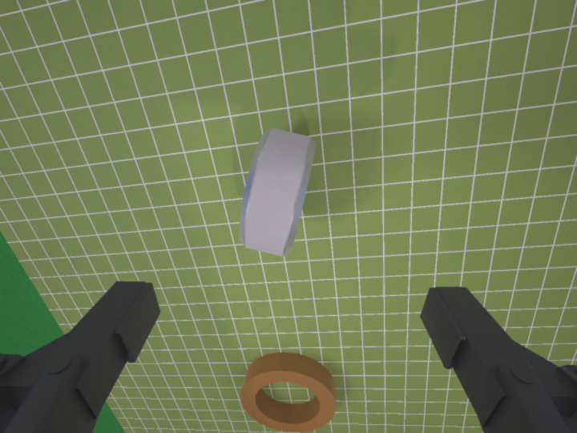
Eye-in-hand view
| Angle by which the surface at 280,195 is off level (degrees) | 22 |
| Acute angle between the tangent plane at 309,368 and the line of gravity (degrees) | 0 |
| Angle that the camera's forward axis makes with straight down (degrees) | 26 |
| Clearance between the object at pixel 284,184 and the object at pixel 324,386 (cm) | 16.6 |
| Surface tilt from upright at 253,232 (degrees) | 73 |
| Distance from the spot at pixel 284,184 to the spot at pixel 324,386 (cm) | 25.7 |
